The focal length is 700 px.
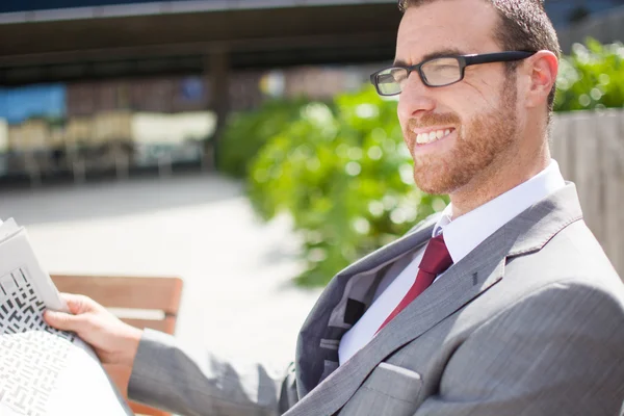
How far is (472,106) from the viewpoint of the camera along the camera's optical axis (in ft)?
4.26

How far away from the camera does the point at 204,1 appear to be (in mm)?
13188

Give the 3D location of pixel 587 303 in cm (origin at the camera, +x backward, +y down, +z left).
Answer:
(-104, 14, -41)

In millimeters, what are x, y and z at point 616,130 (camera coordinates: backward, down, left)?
(-3246, -358, -1405)

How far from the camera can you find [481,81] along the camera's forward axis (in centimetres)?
129

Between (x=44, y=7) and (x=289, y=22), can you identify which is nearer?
(x=44, y=7)

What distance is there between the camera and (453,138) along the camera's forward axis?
131cm

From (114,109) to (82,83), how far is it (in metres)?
1.07

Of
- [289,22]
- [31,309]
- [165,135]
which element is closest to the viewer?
[31,309]

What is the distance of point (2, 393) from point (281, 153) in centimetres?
642

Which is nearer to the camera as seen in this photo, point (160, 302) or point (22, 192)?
point (160, 302)

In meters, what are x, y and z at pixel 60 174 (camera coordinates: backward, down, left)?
(-16.50, -0.79, 5.90)

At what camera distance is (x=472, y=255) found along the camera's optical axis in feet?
4.09

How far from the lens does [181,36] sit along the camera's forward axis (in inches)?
595

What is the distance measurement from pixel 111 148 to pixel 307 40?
5.41m

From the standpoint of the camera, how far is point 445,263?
54.8 inches

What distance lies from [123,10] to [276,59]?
21.1 feet

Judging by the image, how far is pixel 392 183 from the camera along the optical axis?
5.18 m

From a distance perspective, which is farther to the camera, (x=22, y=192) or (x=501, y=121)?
(x=22, y=192)

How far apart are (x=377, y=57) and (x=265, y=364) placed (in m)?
18.9

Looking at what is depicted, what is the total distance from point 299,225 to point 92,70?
14.0 m

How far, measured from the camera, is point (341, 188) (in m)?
5.22

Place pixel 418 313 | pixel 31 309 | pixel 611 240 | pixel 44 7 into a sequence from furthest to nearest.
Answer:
pixel 44 7
pixel 611 240
pixel 31 309
pixel 418 313
